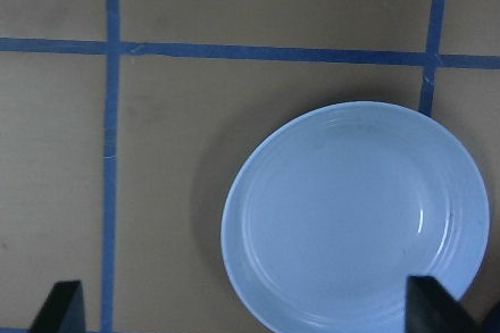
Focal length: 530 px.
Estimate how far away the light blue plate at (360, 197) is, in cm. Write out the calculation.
Real size ≈ 20.1 cm
Opposite edges: (247, 305), (461, 143)
Size in pixels = √((461 - 247)² + (305 - 143)²) = 268 px
Depth = focal length × real size / size in pixels = 530 × 20.1 / 268 = 39.8 cm
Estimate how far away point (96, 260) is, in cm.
42.5
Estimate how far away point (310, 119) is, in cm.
39.1
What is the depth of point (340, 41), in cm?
39.5
